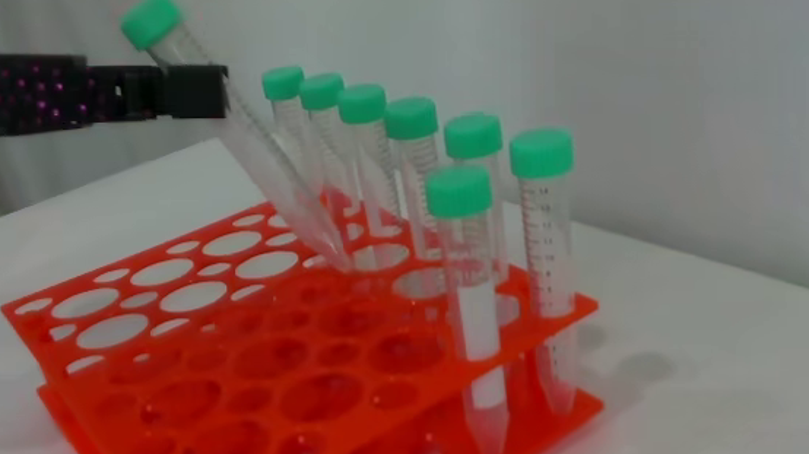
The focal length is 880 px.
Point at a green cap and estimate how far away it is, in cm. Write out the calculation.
Location: (145, 25)
Opposite edges: (138, 5), (164, 36)
Size in pixels = √((164 - 138)² + (36 - 5)²) = 40 px
True size ≈ 1.3 cm
Distance = focal length · true size / size in pixels = 880 · 1.3 / 40 = 28.6 cm
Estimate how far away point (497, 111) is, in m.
0.535
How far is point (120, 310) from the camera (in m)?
0.377
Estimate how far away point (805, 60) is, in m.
0.383
